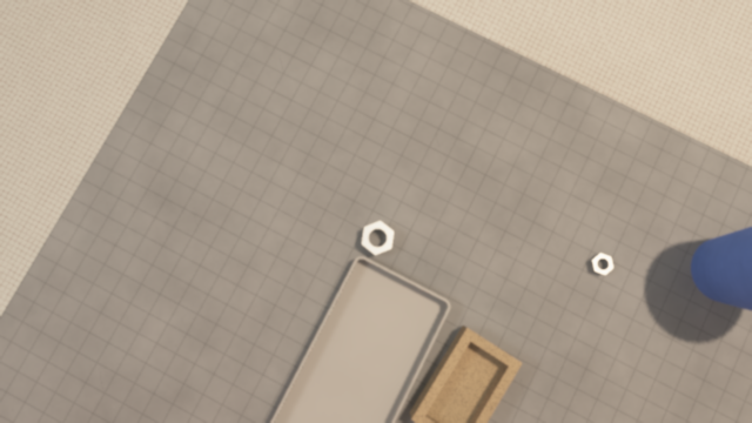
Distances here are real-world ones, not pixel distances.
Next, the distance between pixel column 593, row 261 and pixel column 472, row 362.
136 mm

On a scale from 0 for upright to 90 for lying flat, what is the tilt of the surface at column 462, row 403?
90°

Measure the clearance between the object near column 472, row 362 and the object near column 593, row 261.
102 mm

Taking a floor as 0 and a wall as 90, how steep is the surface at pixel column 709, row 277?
83°

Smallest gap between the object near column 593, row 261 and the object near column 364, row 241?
173 mm

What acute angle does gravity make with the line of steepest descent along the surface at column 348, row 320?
90°

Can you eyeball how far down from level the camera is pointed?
83°

